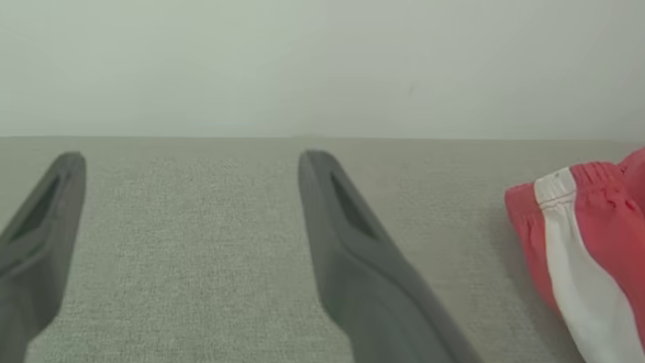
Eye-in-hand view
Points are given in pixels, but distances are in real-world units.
Distance between pixel (291, 238) and pixel (623, 265) please
Reply in plain English.
Answer: Close to 6.5 inches.
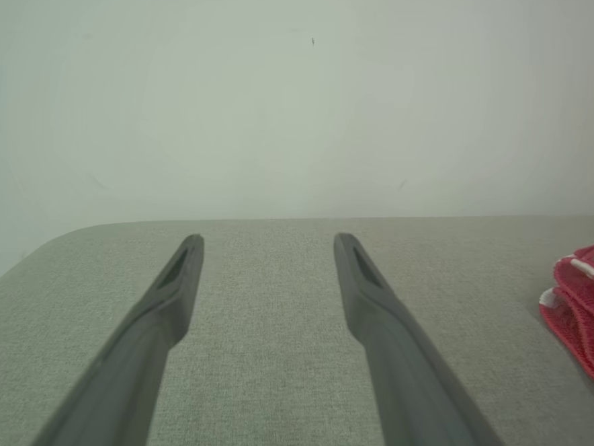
Distance between pixel (364, 442) and pixel (49, 215) please
Reply in plain English.
Answer: Close to 26.0 inches.
